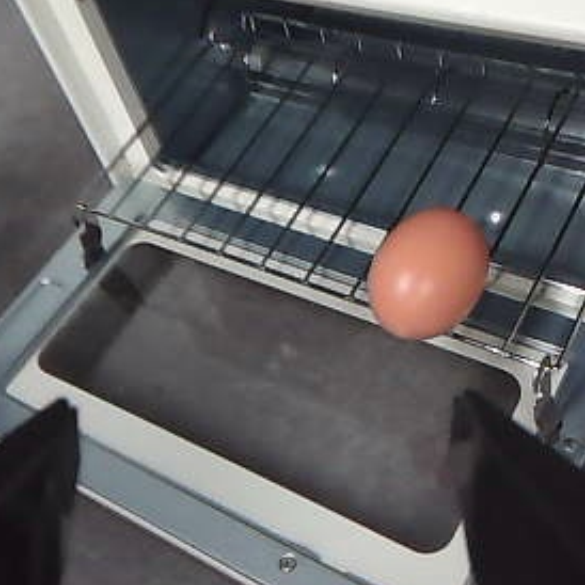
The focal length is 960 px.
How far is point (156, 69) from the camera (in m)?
0.51
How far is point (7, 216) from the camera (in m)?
0.61
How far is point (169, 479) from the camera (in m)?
0.46
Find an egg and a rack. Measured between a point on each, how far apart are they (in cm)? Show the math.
Egg: pixel (428, 272), depth ≈ 37.0 cm
Rack: pixel (295, 135), depth ≈ 55.5 cm
Offset across the image ≈ 7.8 cm
Depth offset = 55.5 − 37.0 = 18.5 cm
Distance = √(offset across the image² + depth offset²) = √(7.8² + 18.5²) = 20.1 cm
